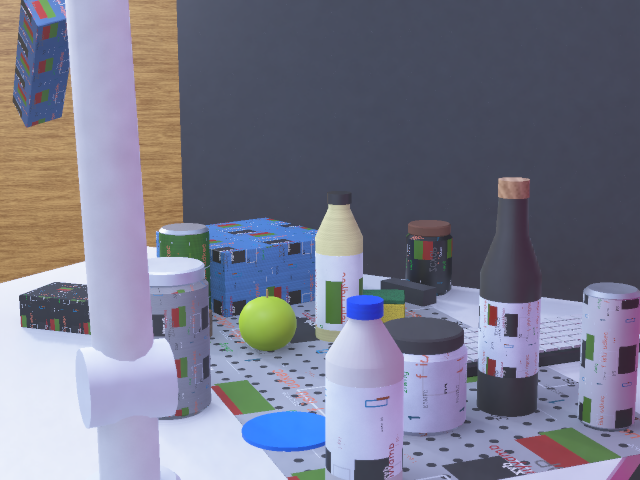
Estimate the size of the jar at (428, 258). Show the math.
Real size ≈ 9.4 cm
Edges: (428, 285), (429, 220)
Apparent size = √((429 - 428)² + (285 - 220)²) = 65 px
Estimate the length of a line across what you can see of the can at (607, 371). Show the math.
Real size ≈ 13.8 cm
Edges: (605, 430), (612, 283)
Apparent size = √((612 - 605)² + (430 - 283)²) = 147 px
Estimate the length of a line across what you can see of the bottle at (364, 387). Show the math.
Real size ≈ 6.3 cm
Edges: (325, 387), (403, 387)
Apparent size = 403 - 325 = 78 px
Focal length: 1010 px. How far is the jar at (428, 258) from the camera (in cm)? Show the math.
Distance = focal length · real size / apparent size = 1010 · 9.4 / 65 = 146.1 cm
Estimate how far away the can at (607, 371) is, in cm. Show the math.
Distance = focal length · real size / apparent size = 1010 · 13.8 / 147 = 94.8 cm
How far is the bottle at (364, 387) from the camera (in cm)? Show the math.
Distance = focal length · real size / apparent size = 1010 · 6.3 / 78 = 81.6 cm
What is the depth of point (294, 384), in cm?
108.8
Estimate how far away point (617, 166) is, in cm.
149.8
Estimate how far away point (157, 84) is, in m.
3.365
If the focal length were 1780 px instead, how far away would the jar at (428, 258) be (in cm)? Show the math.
Distance = focal length · real size / apparent size = 1780 · 9.4 / 65 = 257.4 cm
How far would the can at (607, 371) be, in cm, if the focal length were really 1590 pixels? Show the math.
Distance = focal length · real size / apparent size = 1590 · 13.8 / 147 = 149.3 cm
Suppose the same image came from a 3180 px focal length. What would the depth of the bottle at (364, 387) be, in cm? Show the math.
Distance = focal length · real size / apparent size = 3180 · 6.3 / 78 = 256.8 cm
